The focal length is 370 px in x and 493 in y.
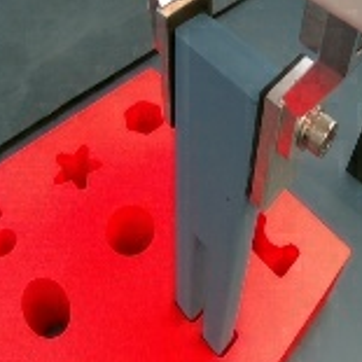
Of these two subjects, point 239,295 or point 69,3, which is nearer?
point 239,295

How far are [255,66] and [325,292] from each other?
0.169 metres

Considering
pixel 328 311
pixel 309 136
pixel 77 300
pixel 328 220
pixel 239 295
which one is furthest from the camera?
pixel 328 220

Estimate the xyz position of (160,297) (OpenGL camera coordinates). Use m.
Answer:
(-0.014, -0.057, -0.236)

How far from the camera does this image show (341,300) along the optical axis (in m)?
0.294

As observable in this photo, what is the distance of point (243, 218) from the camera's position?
0.142 meters

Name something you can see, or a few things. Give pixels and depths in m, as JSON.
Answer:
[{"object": "notched cut-out", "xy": [276, 250], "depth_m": 0.264}, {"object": "tall slim grey-blue double-square bar", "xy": [213, 176], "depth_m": 0.145}, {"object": "board", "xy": [76, 246], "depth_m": 0.256}]

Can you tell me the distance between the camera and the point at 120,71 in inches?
17.95

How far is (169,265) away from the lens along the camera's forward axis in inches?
9.82

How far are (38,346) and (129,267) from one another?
0.066 m

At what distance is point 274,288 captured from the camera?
242mm

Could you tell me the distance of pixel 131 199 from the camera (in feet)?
0.918

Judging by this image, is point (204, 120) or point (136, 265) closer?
point (204, 120)

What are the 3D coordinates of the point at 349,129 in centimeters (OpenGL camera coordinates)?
(19.4, 4.4, -41.4)

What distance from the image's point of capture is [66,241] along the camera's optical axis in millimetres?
257

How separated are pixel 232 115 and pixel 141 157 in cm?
18.7

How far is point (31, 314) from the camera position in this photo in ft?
0.810

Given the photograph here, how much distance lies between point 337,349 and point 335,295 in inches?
1.47
